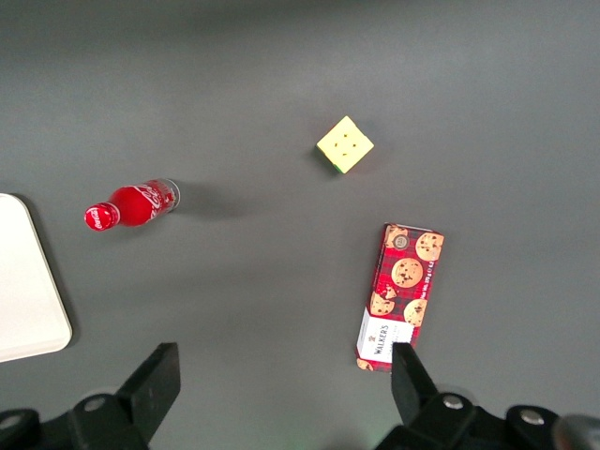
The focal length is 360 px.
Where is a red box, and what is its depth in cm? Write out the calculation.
Location: (409, 255)
Edges: (381, 370), (415, 228)
Span in pixels = √((415 − 381)² + (370 − 228)²) = 146 px
Real span ≈ 23.8 cm
Distance from the camera = focal length × real span / span in pixels = 360 × 23.8 / 146 = 58.7 cm
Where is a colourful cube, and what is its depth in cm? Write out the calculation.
Location: (344, 145)
Edges: (329, 159), (360, 131)
Span in pixels = √((360 − 329)² + (159 − 131)²) = 42 px
Real span ≈ 5.6 cm
Distance from the camera = focal length × real span / span in pixels = 360 × 5.6 / 42 = 48.0 cm
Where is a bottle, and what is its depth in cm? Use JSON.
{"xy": [138, 203], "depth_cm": 42.8}
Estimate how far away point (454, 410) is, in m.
0.090
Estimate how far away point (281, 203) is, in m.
0.563
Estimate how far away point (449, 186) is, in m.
0.566
